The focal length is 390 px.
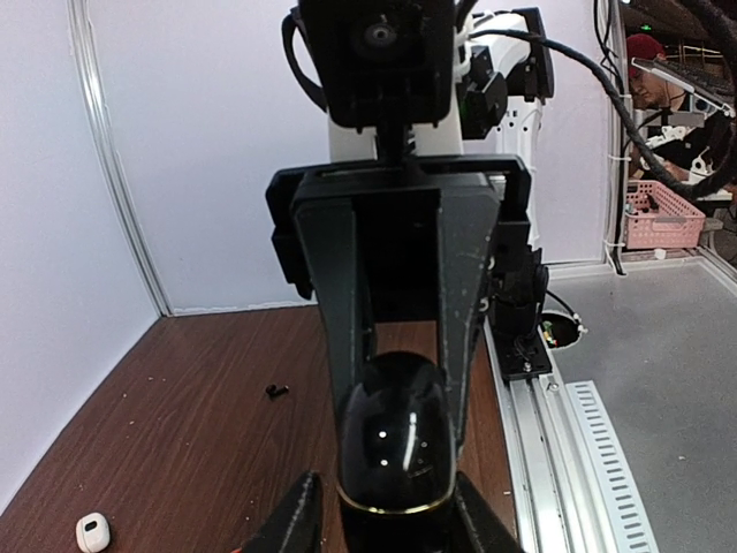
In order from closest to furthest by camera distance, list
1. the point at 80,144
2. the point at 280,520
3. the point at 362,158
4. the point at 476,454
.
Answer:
the point at 280,520 → the point at 362,158 → the point at 476,454 → the point at 80,144

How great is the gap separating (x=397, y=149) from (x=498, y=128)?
33.9cm

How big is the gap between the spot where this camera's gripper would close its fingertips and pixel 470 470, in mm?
322

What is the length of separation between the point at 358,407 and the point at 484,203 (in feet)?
0.260

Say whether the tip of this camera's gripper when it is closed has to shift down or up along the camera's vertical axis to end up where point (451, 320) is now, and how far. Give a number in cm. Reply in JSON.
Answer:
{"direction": "up", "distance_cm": 4.4}

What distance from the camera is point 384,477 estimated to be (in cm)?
6.7

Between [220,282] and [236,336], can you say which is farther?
[220,282]

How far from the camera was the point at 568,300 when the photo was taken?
60.5 cm

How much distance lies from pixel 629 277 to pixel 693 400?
1.079ft

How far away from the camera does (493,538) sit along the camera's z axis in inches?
2.40

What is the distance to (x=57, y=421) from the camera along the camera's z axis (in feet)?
1.645

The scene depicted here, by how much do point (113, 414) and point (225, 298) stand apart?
0.379 meters

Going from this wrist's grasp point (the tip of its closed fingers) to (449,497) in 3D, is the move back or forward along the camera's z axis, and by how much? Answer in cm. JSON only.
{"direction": "back", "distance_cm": 2.2}

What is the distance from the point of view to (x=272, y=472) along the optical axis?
0.403 metres

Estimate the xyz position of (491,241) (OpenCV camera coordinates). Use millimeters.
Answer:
(35, -15, 118)

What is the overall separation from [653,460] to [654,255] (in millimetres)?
534

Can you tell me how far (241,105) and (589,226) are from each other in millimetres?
698

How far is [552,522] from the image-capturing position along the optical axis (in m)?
0.291

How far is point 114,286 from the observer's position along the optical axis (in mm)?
710

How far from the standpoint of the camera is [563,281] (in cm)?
65.9

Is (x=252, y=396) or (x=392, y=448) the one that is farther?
(x=252, y=396)

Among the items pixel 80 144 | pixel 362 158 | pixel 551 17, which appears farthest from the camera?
pixel 80 144

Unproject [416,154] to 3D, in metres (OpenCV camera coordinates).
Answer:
(0.017, -0.059, 0.163)

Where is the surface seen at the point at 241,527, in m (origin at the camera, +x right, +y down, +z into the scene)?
(-0.145, 0.252, 0.339)

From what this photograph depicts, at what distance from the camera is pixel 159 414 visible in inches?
20.30

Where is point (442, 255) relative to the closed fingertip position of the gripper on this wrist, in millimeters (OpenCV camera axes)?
(18, -63, 20)

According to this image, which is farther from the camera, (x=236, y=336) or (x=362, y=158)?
(x=236, y=336)
